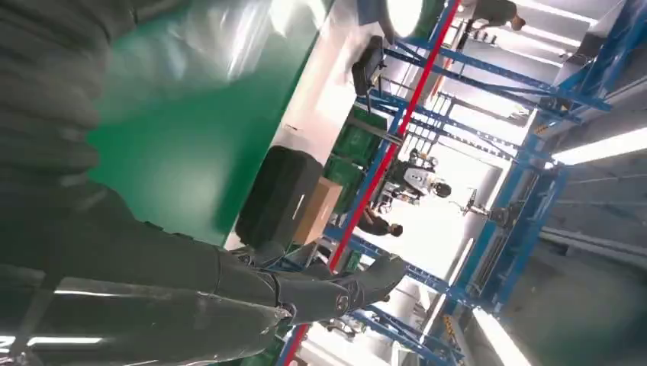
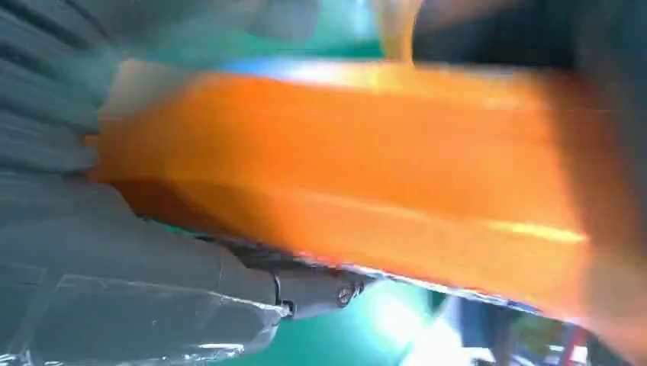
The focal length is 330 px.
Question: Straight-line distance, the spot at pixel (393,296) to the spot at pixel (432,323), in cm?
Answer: Around 19.7 centimetres.

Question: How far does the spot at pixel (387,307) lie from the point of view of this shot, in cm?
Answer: Around 50.3 centimetres.

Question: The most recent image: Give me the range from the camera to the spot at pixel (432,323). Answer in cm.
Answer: Around 64.1 centimetres.

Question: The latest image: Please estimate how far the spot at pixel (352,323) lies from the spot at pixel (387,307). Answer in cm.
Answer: Around 8.5 centimetres.

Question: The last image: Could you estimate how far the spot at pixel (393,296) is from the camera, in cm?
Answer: Around 50.8 centimetres.

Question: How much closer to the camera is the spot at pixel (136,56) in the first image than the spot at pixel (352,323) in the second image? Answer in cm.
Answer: 10.3 centimetres.

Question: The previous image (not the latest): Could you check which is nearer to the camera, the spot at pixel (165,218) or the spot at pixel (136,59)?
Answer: The spot at pixel (136,59).

